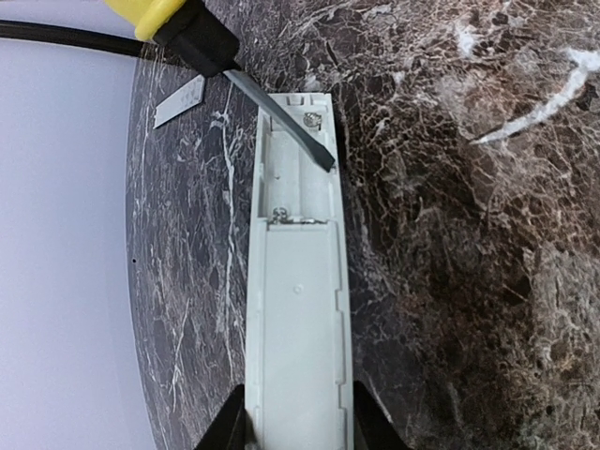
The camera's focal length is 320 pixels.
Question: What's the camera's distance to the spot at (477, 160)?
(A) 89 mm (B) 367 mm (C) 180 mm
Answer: (A)

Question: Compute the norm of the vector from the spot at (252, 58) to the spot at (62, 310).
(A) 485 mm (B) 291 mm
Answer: (A)

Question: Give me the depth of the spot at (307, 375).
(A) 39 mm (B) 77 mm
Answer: (B)

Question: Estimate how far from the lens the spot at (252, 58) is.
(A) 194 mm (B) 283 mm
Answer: (A)

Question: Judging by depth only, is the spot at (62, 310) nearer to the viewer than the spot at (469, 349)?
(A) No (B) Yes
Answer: (A)

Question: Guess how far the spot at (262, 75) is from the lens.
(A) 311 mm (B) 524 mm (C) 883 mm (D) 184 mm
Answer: (D)

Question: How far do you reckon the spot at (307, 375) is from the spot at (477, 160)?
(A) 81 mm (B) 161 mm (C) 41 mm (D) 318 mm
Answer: (A)

